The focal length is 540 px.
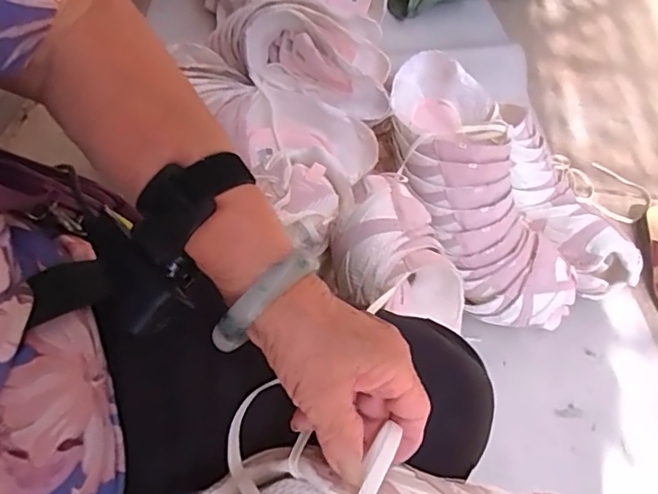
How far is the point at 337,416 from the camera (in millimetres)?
273

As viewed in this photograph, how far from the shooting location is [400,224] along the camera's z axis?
54.0 centimetres

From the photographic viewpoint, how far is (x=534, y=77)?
1085 mm

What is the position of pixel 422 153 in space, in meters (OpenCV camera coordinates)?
(0.123, -0.123, 0.686)

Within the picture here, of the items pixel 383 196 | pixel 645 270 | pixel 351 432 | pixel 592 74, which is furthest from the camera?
pixel 592 74

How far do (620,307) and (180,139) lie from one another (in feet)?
2.457

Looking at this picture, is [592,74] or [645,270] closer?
[645,270]

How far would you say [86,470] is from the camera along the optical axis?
311 millimetres

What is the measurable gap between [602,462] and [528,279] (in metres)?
0.258

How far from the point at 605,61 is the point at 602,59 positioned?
1.0 centimetres

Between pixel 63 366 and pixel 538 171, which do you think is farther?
pixel 538 171

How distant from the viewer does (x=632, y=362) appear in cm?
77.9

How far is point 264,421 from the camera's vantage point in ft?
1.166

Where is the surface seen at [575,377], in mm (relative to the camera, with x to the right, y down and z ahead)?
(354, 182, 772)

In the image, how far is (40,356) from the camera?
297mm

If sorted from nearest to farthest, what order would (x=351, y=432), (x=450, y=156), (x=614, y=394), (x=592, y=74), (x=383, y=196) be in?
1. (x=351, y=432)
2. (x=383, y=196)
3. (x=450, y=156)
4. (x=614, y=394)
5. (x=592, y=74)

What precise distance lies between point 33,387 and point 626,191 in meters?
0.972

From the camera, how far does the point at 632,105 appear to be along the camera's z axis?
3.486 ft

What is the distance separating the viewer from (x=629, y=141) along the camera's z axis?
3.315ft

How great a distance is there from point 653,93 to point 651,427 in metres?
0.717

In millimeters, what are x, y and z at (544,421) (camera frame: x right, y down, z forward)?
(296, 233, 748)

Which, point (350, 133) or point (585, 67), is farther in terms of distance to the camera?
point (585, 67)

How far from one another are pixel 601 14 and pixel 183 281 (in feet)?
4.216
